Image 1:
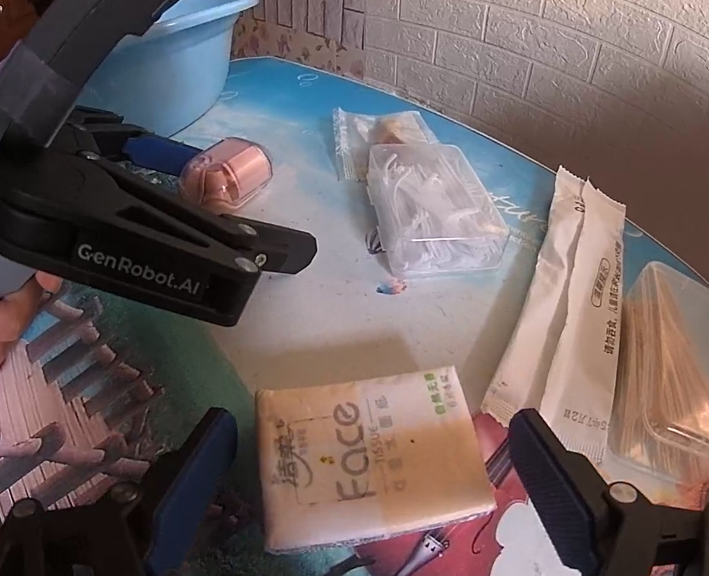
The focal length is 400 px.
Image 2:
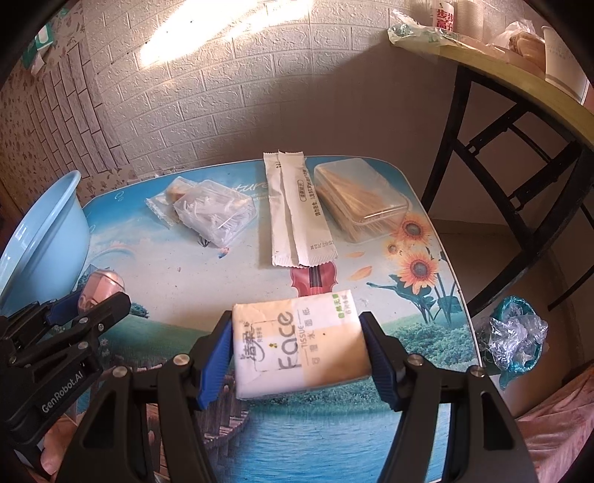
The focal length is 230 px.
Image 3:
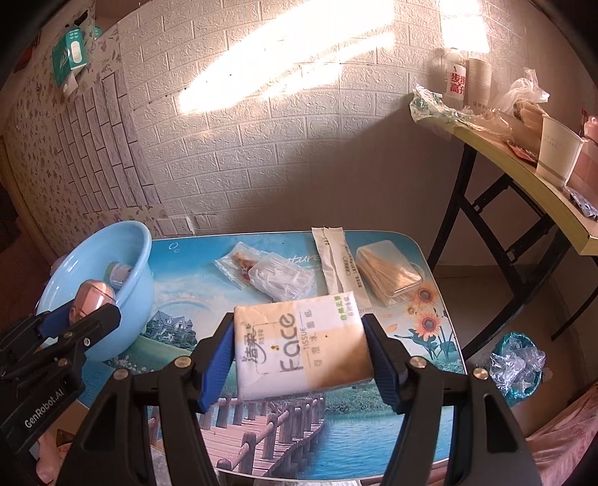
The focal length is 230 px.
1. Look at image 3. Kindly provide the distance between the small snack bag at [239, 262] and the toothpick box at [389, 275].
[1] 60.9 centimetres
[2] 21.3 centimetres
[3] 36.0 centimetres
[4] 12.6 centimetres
2
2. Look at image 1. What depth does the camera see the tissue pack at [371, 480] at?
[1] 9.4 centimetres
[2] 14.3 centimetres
1
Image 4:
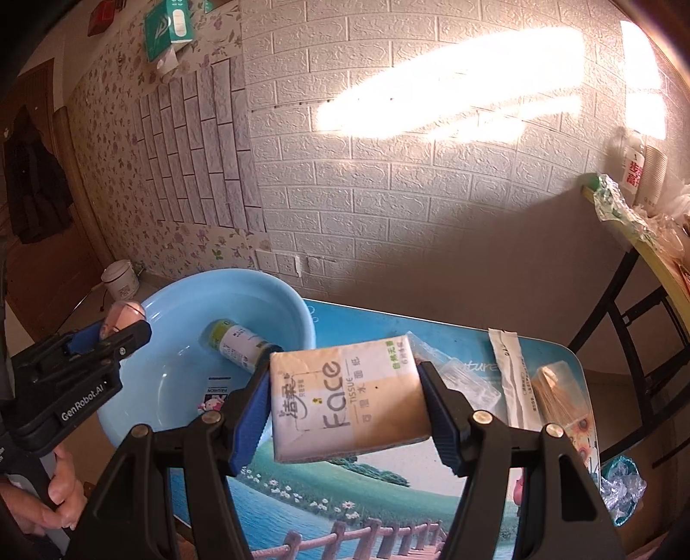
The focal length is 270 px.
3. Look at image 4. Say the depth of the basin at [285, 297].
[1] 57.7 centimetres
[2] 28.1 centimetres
2
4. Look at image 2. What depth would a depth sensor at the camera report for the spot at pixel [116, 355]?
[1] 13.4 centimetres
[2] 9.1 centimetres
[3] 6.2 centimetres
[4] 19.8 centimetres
1
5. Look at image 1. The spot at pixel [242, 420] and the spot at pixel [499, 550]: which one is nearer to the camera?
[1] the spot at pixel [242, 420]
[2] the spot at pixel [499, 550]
2
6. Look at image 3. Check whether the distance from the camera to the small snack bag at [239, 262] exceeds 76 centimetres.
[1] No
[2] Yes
1
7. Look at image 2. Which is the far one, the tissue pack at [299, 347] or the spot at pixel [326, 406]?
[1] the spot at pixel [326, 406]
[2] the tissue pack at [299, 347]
1
